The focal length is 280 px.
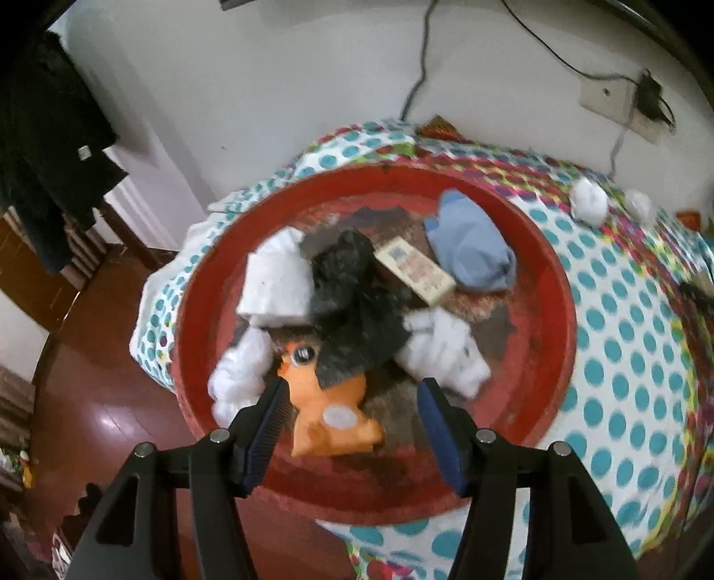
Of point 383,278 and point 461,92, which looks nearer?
point 383,278

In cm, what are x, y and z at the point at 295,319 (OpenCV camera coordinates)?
(-4.2, 0.8, 20.0)

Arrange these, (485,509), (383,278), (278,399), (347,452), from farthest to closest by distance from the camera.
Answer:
1. (383,278)
2. (347,452)
3. (278,399)
4. (485,509)

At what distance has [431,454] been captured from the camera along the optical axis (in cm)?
15.4

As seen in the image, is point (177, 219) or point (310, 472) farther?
point (177, 219)

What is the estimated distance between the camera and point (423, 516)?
105 millimetres

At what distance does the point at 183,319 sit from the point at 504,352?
0.852ft

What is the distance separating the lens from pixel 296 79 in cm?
35.7

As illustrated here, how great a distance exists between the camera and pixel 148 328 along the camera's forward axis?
415mm

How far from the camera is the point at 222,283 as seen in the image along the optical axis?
0.257 metres

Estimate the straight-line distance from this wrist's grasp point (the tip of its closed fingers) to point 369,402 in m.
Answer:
0.059

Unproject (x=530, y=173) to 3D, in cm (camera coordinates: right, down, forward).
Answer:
(25.1, -19.0, 29.3)

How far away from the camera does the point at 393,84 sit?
1.070 feet

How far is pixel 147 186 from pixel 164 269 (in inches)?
23.50

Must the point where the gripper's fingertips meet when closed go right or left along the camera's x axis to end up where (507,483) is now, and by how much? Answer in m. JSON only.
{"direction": "right", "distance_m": 0.040}

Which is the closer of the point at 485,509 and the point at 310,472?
the point at 485,509

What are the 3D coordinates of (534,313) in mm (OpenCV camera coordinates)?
(149, 4, 190)

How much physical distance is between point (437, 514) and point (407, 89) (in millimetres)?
503

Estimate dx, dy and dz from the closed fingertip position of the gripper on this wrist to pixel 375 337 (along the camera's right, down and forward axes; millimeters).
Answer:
(14, -17, 30)

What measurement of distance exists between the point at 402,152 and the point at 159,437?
1.154m

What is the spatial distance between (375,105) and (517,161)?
249 mm

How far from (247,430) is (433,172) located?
0.912 ft

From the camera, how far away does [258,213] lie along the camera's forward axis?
274mm

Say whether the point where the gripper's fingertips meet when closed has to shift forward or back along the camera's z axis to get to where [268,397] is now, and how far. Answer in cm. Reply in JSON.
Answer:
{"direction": "back", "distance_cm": 3.4}

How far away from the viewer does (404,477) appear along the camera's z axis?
149mm

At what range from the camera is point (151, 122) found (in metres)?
0.489

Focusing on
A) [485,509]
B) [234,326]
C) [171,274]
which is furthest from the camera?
[171,274]
